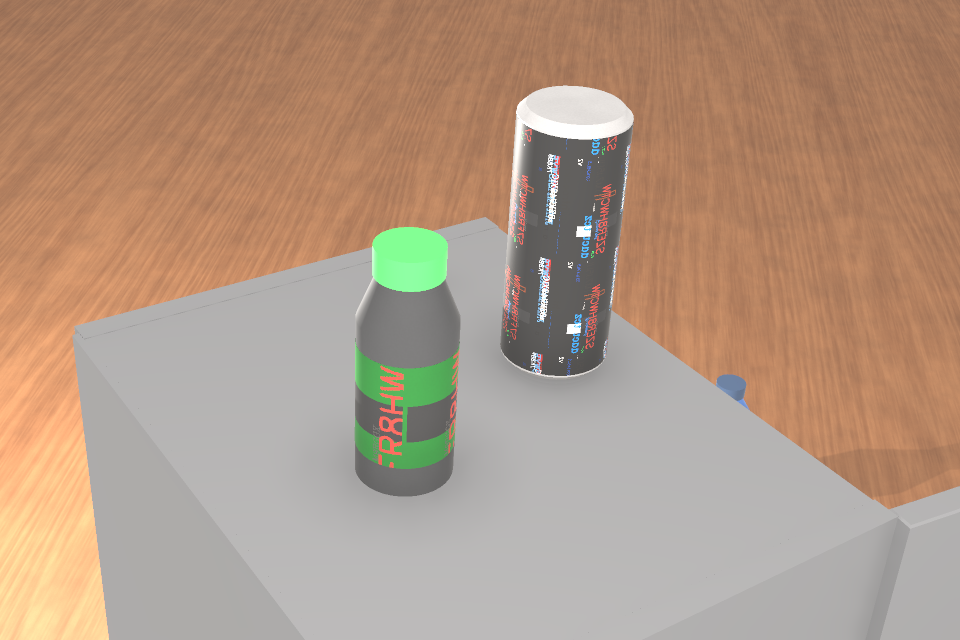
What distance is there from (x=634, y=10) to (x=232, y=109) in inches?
37.23

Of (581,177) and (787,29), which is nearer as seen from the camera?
(581,177)

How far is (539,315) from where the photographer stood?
65.6 centimetres

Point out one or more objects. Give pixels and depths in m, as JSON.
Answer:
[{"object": "bottle", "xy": [406, 366], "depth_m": 0.560}]

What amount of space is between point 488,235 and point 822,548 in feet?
0.977

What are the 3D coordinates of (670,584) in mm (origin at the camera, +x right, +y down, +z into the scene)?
(76, 106, 556)

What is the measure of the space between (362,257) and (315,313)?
0.209ft

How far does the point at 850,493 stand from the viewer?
2.010 ft

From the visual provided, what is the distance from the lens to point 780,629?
58.7 cm

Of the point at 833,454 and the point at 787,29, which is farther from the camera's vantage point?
the point at 787,29

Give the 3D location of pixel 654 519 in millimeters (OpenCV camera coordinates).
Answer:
(74, 85, 591)

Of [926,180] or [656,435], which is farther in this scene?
[926,180]

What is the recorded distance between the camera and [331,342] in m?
0.696

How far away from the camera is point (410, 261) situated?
544 mm

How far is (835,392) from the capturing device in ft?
5.536

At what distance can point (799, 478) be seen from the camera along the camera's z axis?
620mm

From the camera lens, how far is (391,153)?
2204mm

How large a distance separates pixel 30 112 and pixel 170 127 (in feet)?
0.772
